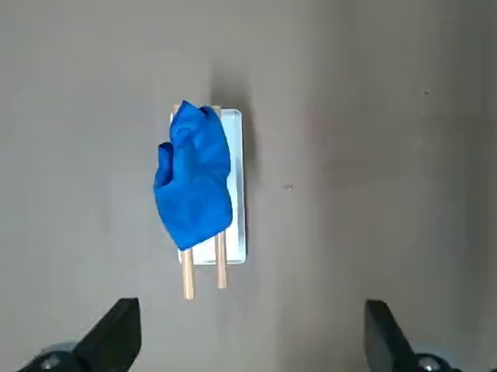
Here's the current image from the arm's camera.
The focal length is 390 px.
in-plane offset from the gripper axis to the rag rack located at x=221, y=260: 7.6 cm to the left; 11.5 cm down.
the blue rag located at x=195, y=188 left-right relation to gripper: Left.
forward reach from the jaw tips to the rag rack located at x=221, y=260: 39.0 cm.
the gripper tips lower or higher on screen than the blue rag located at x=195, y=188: Lower.
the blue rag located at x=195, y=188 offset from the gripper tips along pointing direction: 27.3 cm.
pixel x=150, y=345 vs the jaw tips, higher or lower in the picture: Lower.
